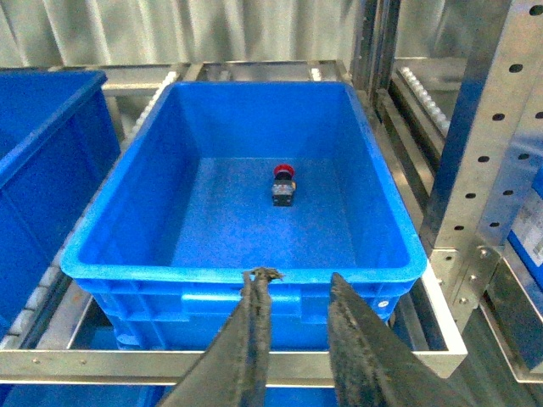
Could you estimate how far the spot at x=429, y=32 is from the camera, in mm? Roughly 1083 millimeters.
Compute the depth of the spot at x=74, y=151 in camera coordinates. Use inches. Its depth is about 22.6 inches.
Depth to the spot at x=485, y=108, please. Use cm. Estimated at 33.3 centimeters.
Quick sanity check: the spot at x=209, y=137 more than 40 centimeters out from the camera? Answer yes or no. Yes
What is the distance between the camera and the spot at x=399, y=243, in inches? It's 12.9 inches away.
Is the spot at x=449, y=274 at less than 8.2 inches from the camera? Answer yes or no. No
